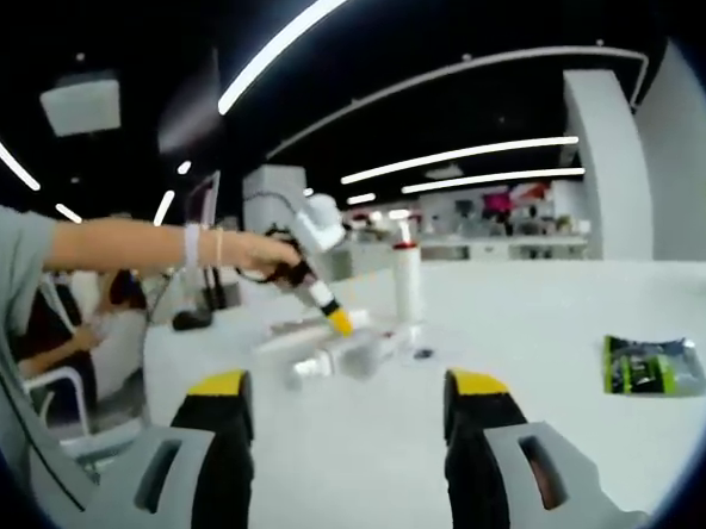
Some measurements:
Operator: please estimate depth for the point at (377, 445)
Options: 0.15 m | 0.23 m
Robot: 0.15 m
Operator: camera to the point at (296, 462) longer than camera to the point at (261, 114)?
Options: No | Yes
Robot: No
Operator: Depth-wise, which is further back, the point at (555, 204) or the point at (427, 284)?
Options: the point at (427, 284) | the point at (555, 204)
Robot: the point at (555, 204)
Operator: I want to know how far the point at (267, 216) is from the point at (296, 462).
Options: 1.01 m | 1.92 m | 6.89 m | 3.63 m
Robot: 3.63 m
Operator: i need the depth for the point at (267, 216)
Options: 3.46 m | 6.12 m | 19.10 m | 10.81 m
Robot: 3.46 m
